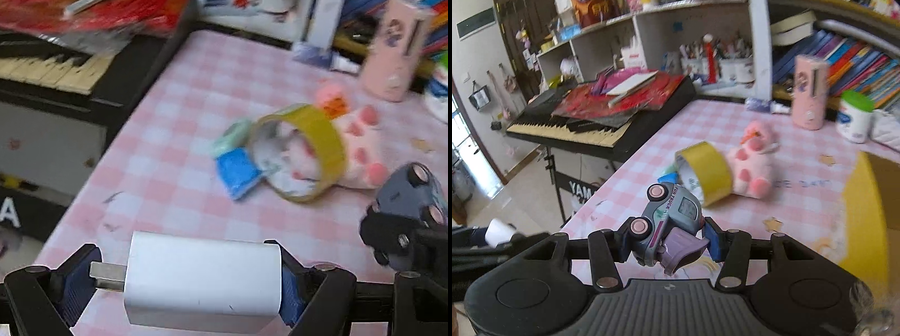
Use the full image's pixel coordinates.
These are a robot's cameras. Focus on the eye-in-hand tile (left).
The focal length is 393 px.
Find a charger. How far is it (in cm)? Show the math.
Location: (201, 285)
Opposite edges: (90, 274), (281, 291)
Span in pixels = √((281 - 90)² + (291 - 274)²) = 192 px
Actual span ≈ 6.0 cm
Distance = focal length × actual span / span in pixels = 393 × 6.0 / 192 = 12.3 cm
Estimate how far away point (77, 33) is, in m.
0.470
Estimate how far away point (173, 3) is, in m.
0.576
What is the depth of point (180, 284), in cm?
11.4
